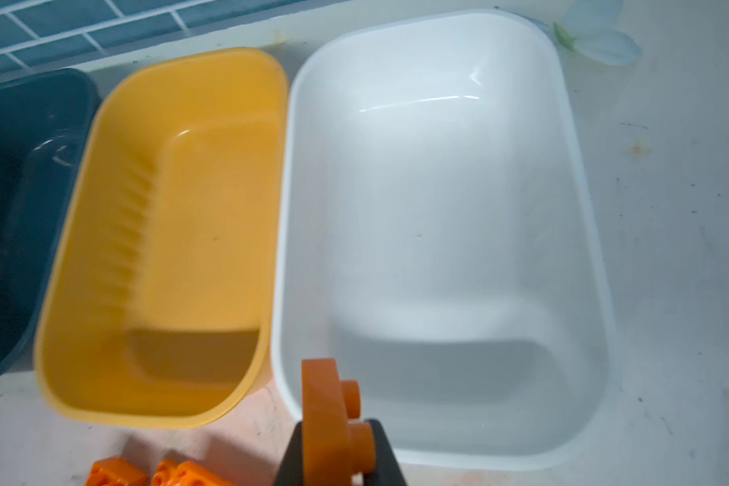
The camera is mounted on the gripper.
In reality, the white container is 0.164m wide.
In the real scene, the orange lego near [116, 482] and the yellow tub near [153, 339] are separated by 0.090m, point to point.
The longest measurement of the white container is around 0.245m.
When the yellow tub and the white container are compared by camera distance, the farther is the yellow tub.
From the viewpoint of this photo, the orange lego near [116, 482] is 0.229m away.
